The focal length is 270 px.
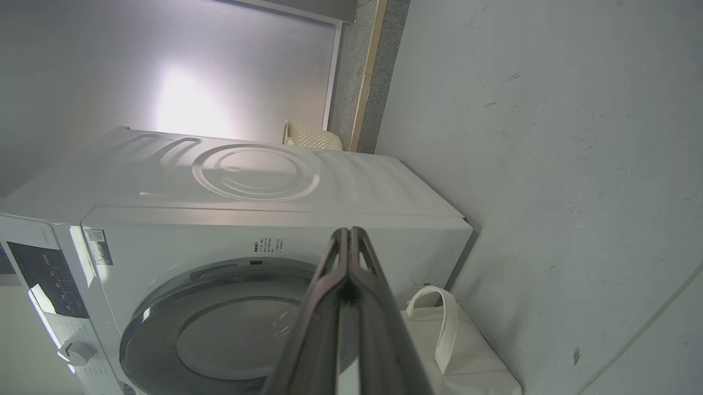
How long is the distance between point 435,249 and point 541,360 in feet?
0.871

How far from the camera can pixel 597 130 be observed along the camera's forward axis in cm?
40.3

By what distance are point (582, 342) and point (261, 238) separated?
0.539m

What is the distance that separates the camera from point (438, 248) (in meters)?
0.602

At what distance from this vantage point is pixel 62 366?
476mm

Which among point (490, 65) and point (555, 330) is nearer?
point (555, 330)

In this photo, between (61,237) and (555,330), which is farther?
(555,330)

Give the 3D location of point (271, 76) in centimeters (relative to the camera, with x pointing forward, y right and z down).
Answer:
(121.7, -34.6, -54.9)

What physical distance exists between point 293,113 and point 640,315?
1312 mm

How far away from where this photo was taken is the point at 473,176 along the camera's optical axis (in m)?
0.648

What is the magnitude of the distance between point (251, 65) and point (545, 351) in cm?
134.7

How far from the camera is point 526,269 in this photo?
50.1 cm

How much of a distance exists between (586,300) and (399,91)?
850 mm

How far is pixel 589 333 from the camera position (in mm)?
391

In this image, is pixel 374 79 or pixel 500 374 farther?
pixel 374 79

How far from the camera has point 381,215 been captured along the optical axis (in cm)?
55.3

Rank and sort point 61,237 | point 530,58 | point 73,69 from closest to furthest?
1. point 61,237
2. point 530,58
3. point 73,69

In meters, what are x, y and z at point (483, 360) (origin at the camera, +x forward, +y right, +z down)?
(0.508, 0.261, 0.315)

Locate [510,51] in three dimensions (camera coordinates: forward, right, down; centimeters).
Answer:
(56.8, 35.2, -31.7)

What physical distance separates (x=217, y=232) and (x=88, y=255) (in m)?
0.188

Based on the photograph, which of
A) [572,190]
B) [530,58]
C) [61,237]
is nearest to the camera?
[61,237]

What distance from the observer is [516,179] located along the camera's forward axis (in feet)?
1.761

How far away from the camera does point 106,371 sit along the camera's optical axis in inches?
20.01
